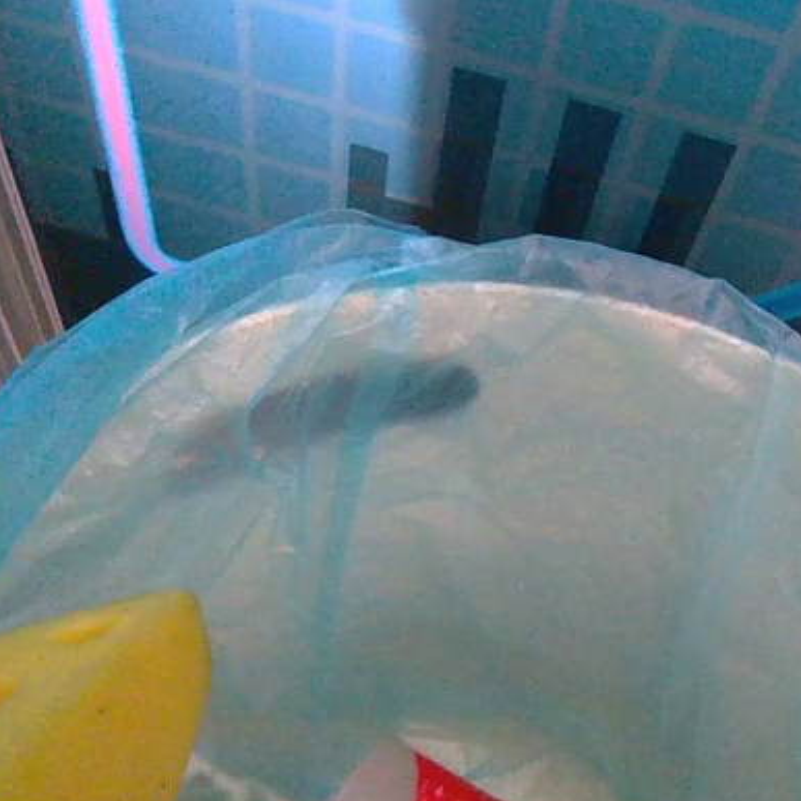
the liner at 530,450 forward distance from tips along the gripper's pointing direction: 13.5 cm
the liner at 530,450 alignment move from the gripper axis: right: 0.3 cm / down: 6.6 cm
